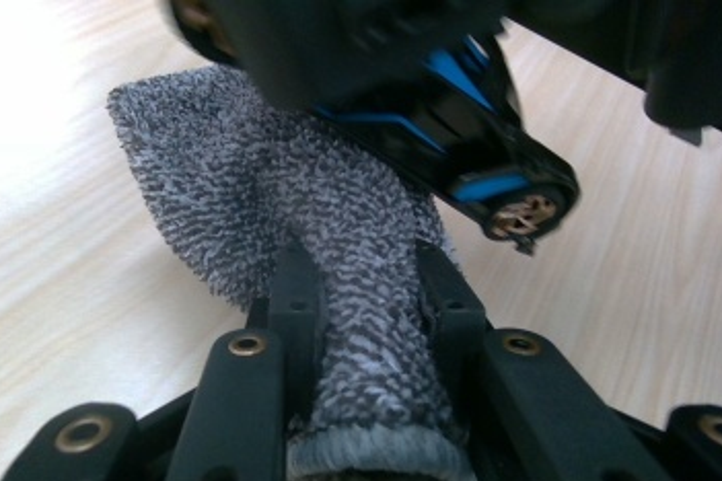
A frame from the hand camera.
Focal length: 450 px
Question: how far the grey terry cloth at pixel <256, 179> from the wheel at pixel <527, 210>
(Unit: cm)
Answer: 7.0 cm.

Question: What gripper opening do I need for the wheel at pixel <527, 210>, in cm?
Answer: 2.0 cm.

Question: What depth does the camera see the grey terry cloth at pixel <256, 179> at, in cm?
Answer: 11.5 cm.

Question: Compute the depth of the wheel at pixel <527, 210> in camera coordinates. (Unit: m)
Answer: 0.115 m.

